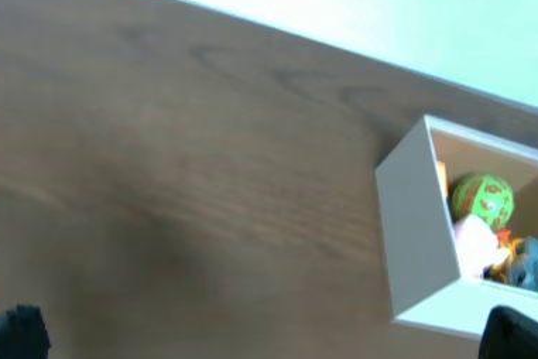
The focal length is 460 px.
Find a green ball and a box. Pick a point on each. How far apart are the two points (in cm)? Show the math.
Green ball: pixel (483, 194), depth ≈ 50.3 cm
Box: pixel (442, 301), depth ≈ 40.1 cm
Gap in the image plane ≈ 12.4 cm
Depth gap = 50.3 − 40.1 = 10.2 cm
Straight-line distance = √(gap in the image plane² + depth gap²) = √(12.4² + 10.2²) = 16.1 cm
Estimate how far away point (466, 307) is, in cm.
40.5
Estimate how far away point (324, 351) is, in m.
0.402
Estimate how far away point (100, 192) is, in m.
0.422
